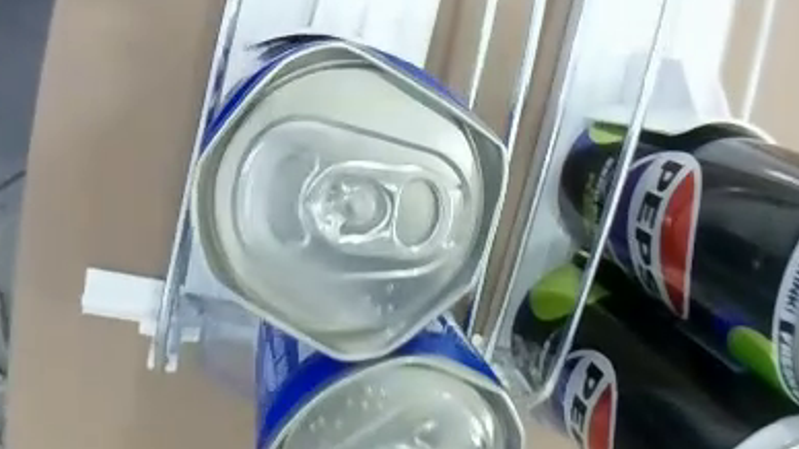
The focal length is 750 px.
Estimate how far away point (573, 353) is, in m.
0.223
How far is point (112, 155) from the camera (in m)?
0.252
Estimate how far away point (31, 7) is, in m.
1.046
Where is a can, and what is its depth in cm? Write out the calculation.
Pixel: (346, 188)
Edges: (210, 123), (478, 269)
Size in the image = sqrt((478 - 210)**2 + (269 - 123)**2) = 305 px
True size ~ 5.1 cm
Distance = focal length * true size / size in the image = 750 * 5.1 / 305 = 12.5 cm
